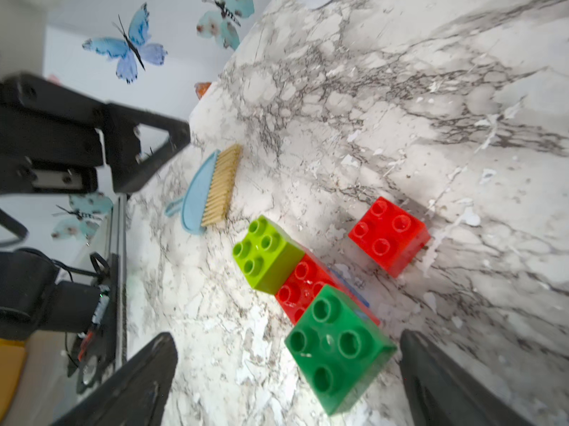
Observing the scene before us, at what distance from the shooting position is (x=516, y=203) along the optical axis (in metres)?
0.124

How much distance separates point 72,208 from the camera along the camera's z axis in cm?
55.4

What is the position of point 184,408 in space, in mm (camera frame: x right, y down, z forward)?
(-85, 155, 202)

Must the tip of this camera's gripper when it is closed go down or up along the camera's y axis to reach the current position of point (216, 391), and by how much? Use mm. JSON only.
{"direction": "down", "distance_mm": 82}

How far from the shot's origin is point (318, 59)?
0.294m

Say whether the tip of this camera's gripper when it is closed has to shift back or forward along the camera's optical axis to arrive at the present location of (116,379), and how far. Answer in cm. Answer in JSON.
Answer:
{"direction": "back", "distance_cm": 2.4}

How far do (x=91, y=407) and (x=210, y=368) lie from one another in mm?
159

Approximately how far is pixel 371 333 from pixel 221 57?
63.7cm

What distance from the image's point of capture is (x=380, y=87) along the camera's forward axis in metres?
0.213

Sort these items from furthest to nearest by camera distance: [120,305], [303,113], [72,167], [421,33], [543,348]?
[120,305] → [303,113] → [421,33] → [72,167] → [543,348]

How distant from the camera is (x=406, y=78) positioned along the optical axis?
199 millimetres

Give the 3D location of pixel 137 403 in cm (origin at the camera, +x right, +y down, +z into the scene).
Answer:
(-5.0, 6.0, 8.0)

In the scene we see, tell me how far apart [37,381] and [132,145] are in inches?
20.85

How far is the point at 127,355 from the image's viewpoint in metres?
0.290

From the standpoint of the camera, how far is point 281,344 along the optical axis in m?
0.171

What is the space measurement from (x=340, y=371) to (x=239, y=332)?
13.0 centimetres

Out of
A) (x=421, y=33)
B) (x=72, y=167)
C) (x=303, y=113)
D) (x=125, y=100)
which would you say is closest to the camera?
(x=72, y=167)

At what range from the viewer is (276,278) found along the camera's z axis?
13.7 centimetres

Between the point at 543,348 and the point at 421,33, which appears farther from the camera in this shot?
the point at 421,33

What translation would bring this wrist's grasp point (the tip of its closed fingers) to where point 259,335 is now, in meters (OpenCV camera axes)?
(-0.020, 0.039, 0.090)

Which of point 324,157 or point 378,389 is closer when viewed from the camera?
point 378,389

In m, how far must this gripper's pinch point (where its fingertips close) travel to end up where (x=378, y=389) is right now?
0.070

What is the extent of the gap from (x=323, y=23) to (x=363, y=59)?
0.126 meters

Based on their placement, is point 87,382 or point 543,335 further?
point 87,382

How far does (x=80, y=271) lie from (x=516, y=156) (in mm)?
524

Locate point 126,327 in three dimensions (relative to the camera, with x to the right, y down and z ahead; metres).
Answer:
(-0.213, 0.143, 0.320)

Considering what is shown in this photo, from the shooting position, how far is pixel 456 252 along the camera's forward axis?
0.131 m
